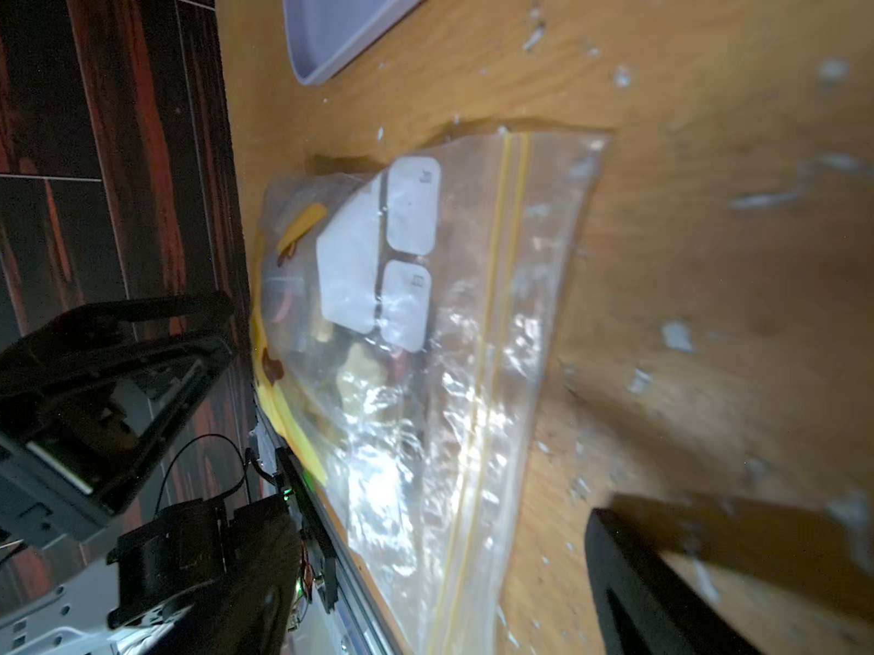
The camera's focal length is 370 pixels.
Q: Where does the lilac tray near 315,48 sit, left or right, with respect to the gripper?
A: left
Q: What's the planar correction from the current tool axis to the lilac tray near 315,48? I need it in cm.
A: 6.8 left / 12.5 up
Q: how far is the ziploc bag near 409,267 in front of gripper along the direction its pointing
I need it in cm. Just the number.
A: 5.2
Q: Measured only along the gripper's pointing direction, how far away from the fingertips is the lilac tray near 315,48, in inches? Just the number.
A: 7.0
